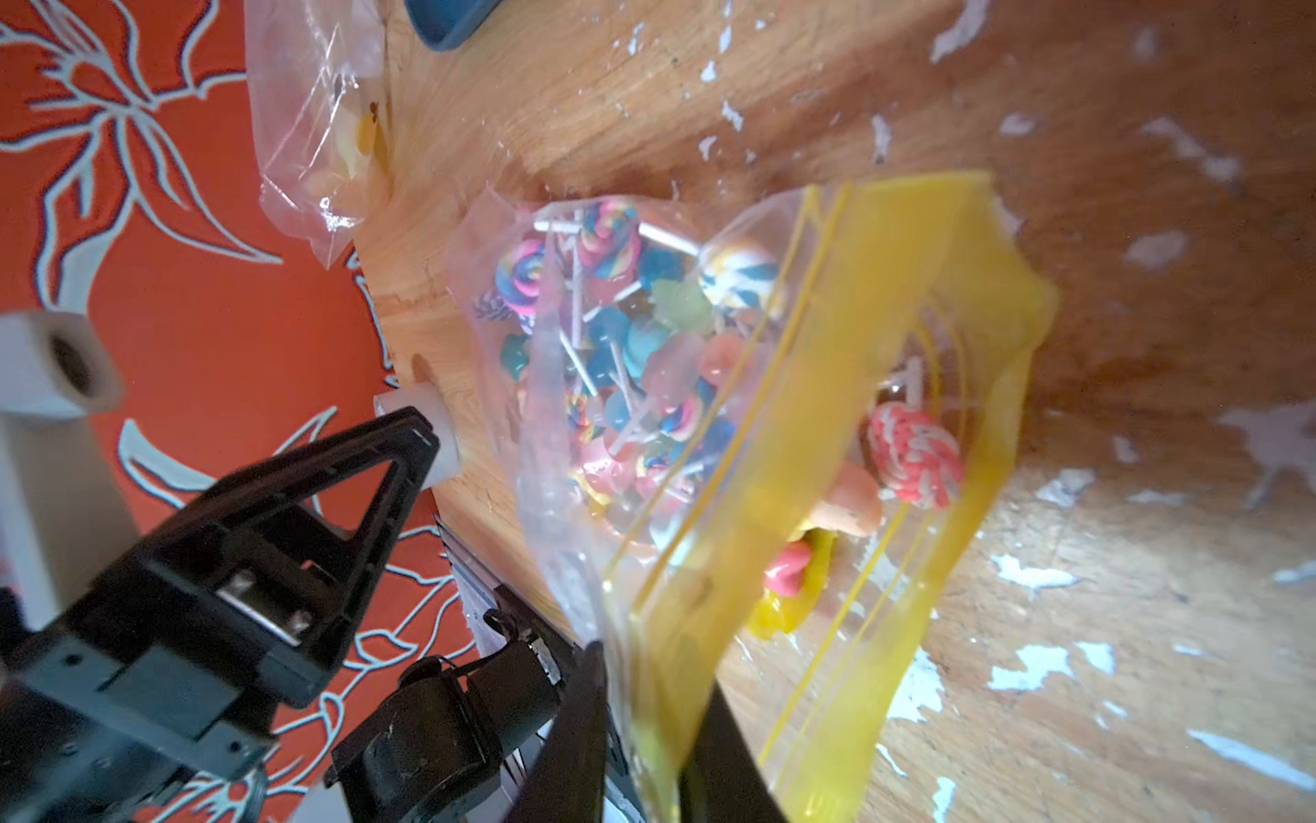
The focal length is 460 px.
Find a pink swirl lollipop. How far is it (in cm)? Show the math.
Location: (914, 453)
Endpoints: (886, 485), (940, 425)
Apparent size = sqrt((940 - 886)^2 + (485 - 425)^2) = 81 px
Real size ≈ 1.7 cm
Distance = focal length * real size / apparent size = 460 * 1.7 / 81 = 9.7 cm
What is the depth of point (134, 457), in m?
0.46
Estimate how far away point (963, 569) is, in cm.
11.5
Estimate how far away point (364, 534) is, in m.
0.18
